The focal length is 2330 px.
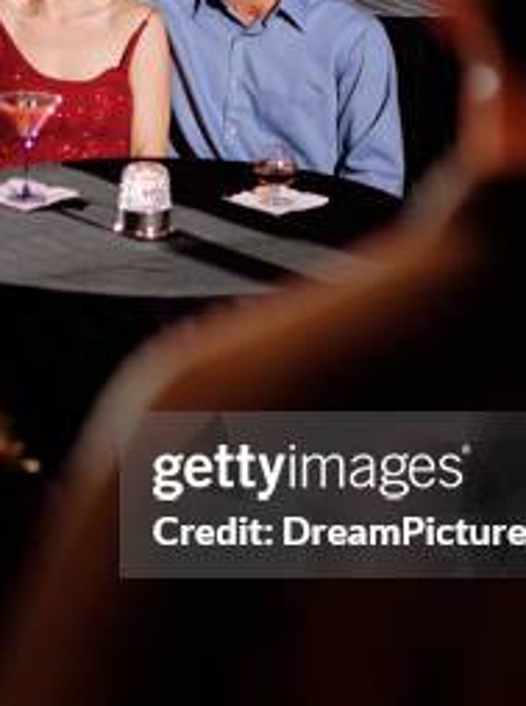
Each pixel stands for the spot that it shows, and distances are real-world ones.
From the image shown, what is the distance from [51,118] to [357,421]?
12.3ft

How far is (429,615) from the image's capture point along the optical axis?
0.85 m

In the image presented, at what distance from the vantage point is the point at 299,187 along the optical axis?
417cm

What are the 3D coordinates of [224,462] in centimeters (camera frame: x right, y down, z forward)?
(-2, 4, 96)

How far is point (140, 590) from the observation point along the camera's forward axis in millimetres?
853

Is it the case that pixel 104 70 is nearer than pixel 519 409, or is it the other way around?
pixel 519 409

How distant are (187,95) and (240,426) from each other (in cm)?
388

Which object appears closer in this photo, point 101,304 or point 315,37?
point 101,304

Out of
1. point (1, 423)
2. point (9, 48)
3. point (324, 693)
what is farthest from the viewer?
point (9, 48)

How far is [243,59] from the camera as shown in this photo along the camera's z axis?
462 centimetres

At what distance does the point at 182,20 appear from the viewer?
467 centimetres

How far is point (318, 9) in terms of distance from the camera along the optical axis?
15.1 feet

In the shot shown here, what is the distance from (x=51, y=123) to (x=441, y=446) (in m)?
3.73

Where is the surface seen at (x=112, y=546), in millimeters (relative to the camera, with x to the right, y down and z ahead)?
(-56, 71, 866)

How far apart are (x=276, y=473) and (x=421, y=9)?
14.9 feet

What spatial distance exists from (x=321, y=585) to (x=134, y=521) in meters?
0.08

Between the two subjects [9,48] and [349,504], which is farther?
[9,48]

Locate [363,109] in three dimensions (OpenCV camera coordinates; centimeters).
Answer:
(20, -48, 460)

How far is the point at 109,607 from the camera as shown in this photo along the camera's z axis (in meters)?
0.85

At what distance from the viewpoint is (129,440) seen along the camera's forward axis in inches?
34.9

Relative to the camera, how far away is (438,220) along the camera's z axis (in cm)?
87

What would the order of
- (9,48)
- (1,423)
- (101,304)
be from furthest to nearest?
(9,48), (101,304), (1,423)
